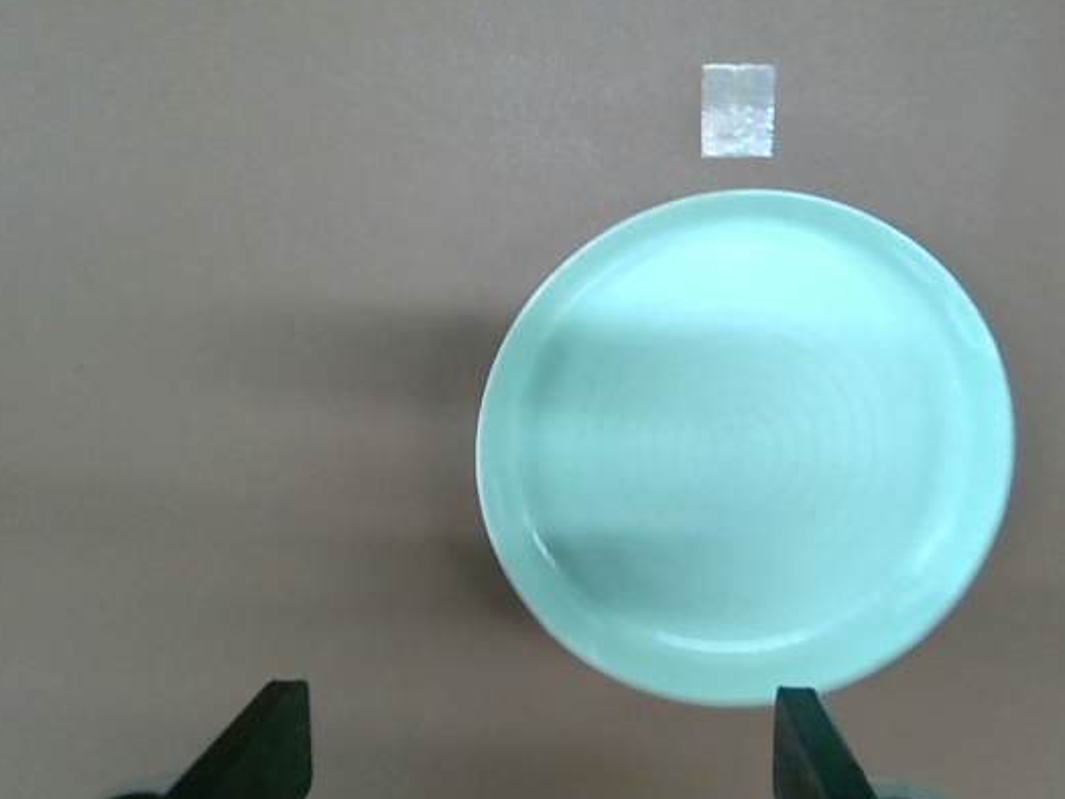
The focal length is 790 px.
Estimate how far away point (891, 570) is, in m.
0.294
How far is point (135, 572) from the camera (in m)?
0.305
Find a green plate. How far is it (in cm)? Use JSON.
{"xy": [742, 466], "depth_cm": 29.1}
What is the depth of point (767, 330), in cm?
27.9
